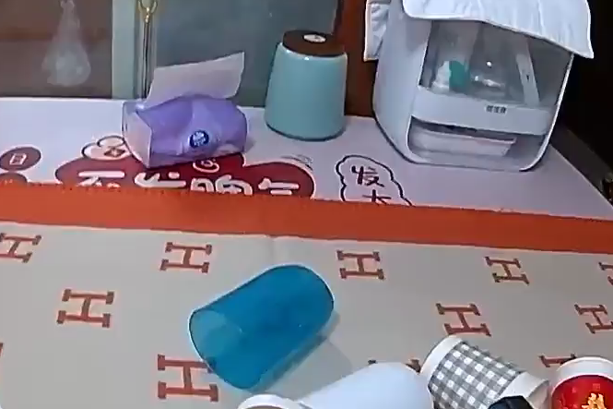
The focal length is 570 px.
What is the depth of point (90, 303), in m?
0.481
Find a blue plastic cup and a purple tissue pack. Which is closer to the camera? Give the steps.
Blue plastic cup: pixel (251, 332), depth ≈ 39.7 cm
Purple tissue pack: pixel (180, 128), depth ≈ 67.3 cm
Comparison: 39.7 < 67.3
Answer: blue plastic cup
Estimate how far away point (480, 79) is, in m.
0.694
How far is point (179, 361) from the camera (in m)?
0.438
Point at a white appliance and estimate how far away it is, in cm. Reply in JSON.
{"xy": [477, 37], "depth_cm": 67.1}
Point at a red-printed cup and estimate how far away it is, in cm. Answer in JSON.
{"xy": [584, 390], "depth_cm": 36.0}
